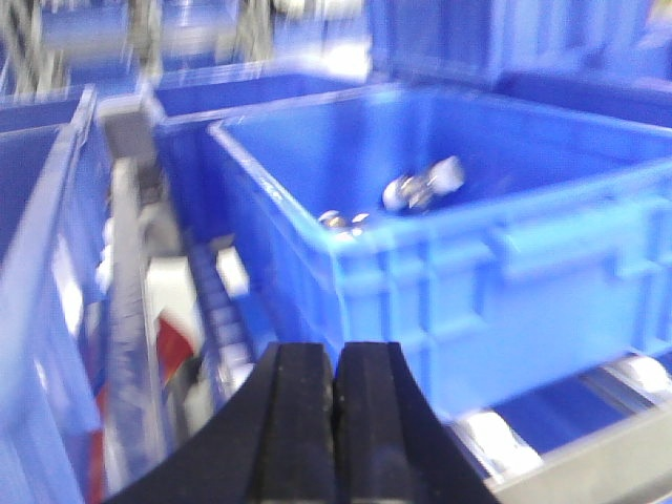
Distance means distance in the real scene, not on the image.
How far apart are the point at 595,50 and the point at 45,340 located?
0.873 m

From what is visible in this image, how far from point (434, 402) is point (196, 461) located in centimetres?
31.1

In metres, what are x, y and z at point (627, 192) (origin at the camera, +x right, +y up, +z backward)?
(0.199, 0.024, -0.341)

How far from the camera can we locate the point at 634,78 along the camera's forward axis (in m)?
0.856

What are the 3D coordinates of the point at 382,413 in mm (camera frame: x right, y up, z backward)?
(10, -31, -88)

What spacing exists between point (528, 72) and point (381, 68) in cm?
37.0

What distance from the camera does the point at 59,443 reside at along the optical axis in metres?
0.227

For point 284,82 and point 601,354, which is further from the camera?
point 284,82

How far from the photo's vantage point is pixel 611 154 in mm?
463

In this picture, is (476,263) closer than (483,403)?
Yes

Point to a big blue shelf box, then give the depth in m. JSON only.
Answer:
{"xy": [546, 264], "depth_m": 0.331}

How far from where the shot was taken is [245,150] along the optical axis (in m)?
0.619

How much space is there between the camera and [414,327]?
32.7 cm

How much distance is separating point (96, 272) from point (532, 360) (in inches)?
16.01

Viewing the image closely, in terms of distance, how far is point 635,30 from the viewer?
83.6cm

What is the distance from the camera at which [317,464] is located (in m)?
0.076

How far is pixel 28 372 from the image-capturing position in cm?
19.7

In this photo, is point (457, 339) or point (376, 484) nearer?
point (376, 484)
